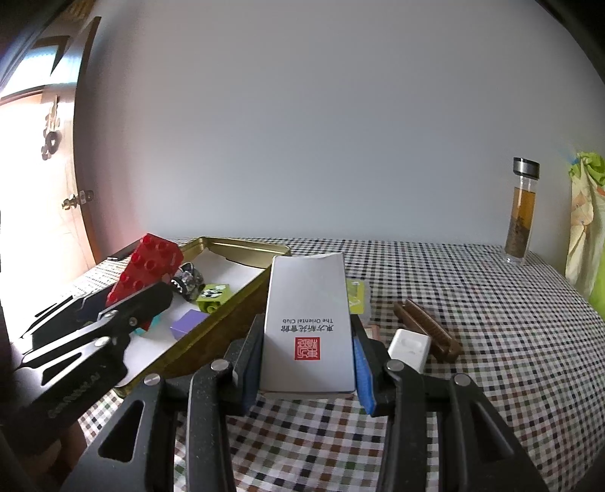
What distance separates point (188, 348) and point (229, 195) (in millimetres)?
419

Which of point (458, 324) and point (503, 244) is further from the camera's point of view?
point (503, 244)

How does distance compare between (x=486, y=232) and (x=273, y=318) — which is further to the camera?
(x=486, y=232)

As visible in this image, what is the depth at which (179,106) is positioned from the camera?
16.97 inches

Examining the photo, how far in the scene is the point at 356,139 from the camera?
1.295ft

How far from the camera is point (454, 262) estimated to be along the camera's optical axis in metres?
0.352

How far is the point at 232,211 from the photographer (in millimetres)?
520

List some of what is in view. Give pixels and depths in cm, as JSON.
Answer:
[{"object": "purple block", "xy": [187, 322], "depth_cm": 21.1}, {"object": "small green brick", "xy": [214, 295], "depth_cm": 23.8}, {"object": "checkered tabletop", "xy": [492, 322], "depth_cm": 20.3}, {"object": "white carton", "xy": [308, 322], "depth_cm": 9.8}, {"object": "brown ridged bar", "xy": [427, 329], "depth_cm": 19.8}]

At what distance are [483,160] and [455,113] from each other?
10.9 centimetres

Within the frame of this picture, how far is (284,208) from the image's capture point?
1.588 ft

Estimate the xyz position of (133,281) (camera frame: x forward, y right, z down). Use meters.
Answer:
(0.135, -0.125, 0.016)

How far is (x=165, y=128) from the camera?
466 millimetres

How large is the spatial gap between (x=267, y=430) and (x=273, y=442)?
0.037ft

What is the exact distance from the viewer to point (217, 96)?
0.405 m

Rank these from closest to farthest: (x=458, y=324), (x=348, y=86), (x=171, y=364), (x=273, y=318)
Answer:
(x=273, y=318)
(x=171, y=364)
(x=458, y=324)
(x=348, y=86)

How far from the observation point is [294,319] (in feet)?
0.325

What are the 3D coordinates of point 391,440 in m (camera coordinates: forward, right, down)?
(0.044, 0.022, 0.047)

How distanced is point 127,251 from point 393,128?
2.305ft
